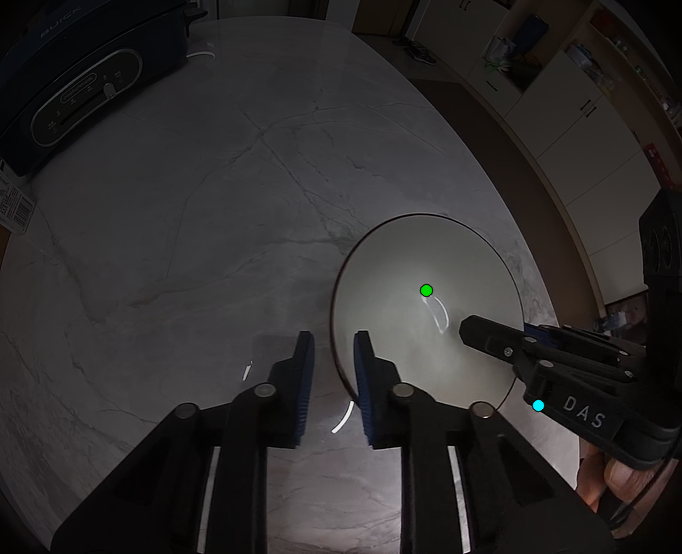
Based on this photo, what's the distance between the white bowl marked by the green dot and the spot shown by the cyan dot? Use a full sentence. The spot shown by the cyan dot lies at a distance from the white bowl marked by the green dot of about 11 cm.
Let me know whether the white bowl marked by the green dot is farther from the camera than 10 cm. yes
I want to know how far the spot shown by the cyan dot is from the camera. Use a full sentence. The range from the camera to the spot shown by the cyan dot is 11 cm.
